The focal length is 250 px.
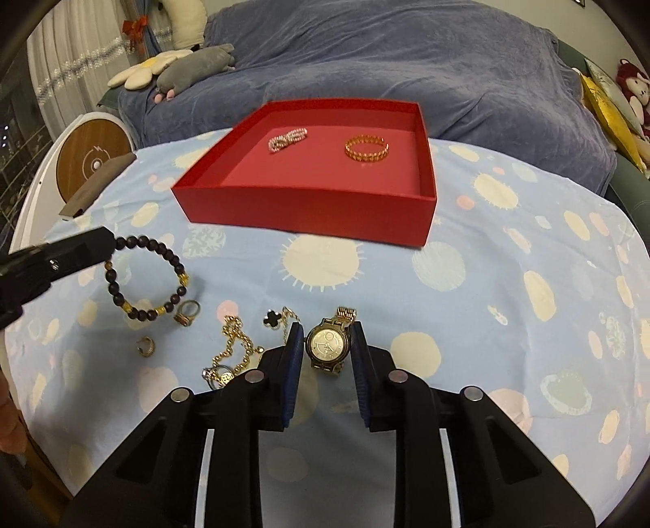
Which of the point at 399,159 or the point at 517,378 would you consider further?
the point at 399,159

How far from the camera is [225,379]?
143mm

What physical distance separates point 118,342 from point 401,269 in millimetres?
254

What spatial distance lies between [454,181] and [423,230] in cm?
12.6

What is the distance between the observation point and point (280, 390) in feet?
0.243

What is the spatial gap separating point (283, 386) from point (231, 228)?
184 mm

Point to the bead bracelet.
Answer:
[147, 278]

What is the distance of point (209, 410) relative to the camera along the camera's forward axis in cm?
6.4

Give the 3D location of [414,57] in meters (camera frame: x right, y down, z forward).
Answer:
(0.363, -0.834, 0.706)

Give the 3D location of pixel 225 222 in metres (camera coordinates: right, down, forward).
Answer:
(-0.097, -0.040, 0.227)

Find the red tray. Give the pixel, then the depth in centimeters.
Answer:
[309,205], 18.6 centimeters

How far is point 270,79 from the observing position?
2.298 feet

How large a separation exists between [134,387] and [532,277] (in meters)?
0.344

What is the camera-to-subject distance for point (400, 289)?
17.5cm

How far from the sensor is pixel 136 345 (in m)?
0.157

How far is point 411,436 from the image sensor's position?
0.050 m

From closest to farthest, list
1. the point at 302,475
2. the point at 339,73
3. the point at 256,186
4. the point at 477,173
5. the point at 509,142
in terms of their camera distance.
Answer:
the point at 302,475 < the point at 256,186 < the point at 477,173 < the point at 509,142 < the point at 339,73

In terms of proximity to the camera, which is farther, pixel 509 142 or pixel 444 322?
pixel 509 142

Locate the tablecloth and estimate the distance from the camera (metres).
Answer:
(528, 244), 0.187 metres

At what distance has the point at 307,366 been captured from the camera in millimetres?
147

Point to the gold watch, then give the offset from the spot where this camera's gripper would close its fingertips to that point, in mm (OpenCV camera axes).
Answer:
[328, 344], offset (1, 3, -11)
